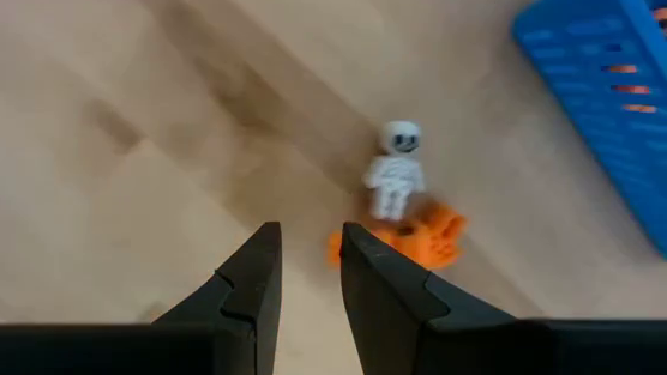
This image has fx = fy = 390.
Turn this photo upside down. Is the orange trinket near (427, 235) then to the right or left of the gripper?
(1) right
(2) left
-> 2
Would a leftward sideways sweep of the gripper, in the camera's view, be the direction that could clip the orange trinket near (427, 235)?
(1) yes
(2) no
-> 2
